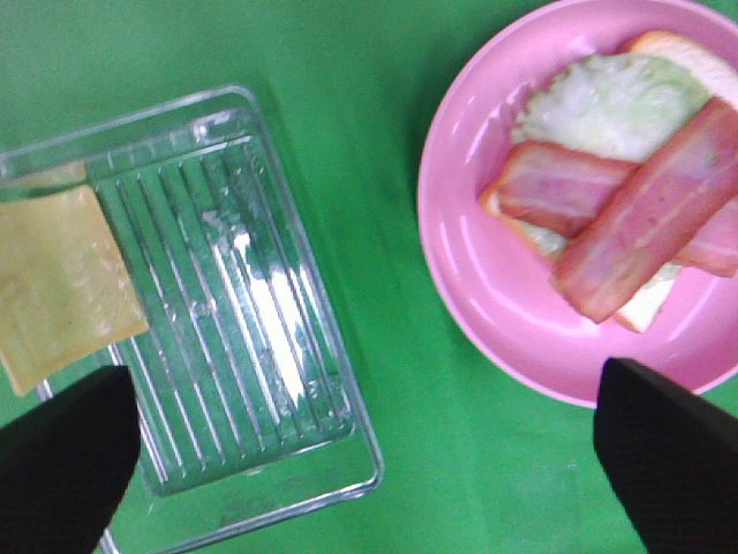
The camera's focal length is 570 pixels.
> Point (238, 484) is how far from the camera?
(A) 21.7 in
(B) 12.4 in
(B) 12.4 in
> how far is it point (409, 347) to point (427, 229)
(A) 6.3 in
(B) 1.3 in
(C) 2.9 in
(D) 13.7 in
(C) 2.9 in
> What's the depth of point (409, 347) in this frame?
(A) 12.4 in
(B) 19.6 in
(A) 12.4 in
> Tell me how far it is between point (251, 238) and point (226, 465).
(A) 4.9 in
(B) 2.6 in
(A) 4.9 in
